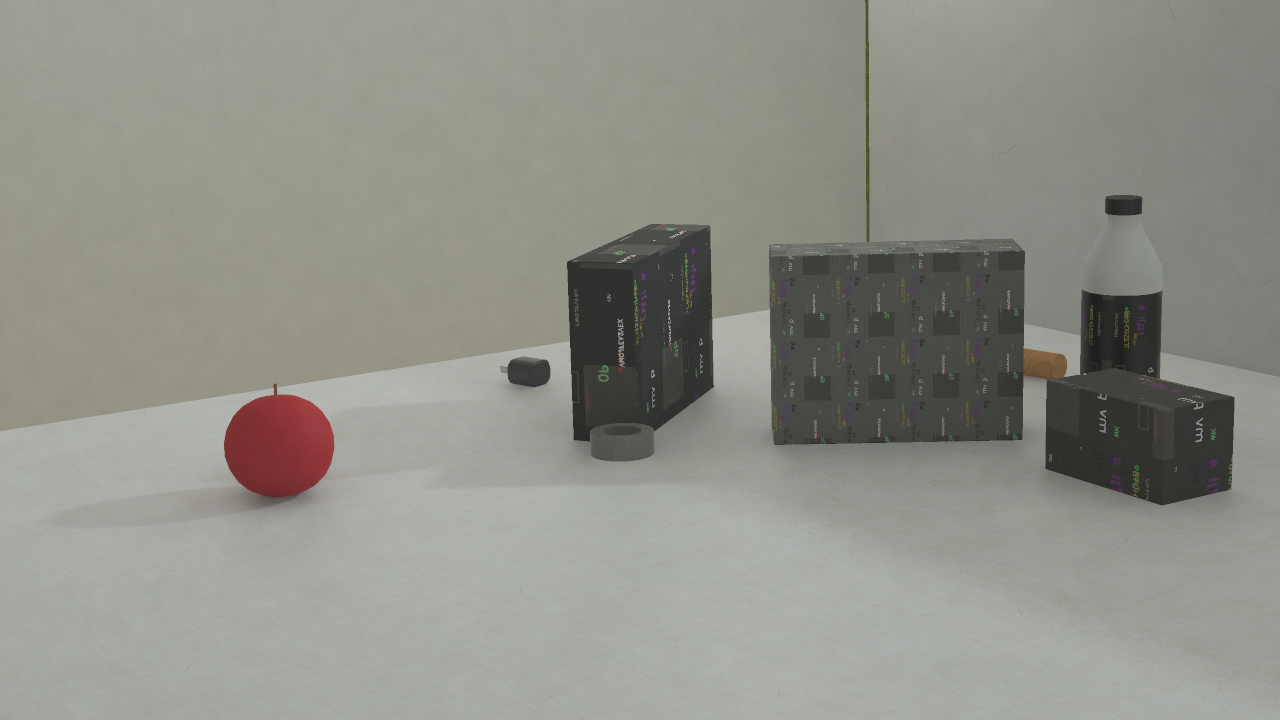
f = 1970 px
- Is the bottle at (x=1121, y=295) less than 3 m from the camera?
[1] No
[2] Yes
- [2] Yes
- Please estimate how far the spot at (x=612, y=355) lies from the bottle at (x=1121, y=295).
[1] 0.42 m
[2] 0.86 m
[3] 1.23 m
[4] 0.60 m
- [1] 0.42 m
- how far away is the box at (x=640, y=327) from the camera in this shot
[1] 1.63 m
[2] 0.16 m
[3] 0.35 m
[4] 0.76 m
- [1] 1.63 m
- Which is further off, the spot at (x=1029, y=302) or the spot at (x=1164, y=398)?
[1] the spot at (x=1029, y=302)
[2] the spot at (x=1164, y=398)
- [1] the spot at (x=1029, y=302)
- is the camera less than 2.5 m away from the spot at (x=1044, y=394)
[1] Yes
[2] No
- [1] Yes
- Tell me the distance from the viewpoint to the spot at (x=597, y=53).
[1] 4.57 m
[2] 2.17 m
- [1] 4.57 m
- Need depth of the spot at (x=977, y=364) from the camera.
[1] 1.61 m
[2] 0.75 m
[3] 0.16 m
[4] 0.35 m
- [1] 1.61 m
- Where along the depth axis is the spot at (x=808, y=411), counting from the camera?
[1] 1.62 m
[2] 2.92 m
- [1] 1.62 m
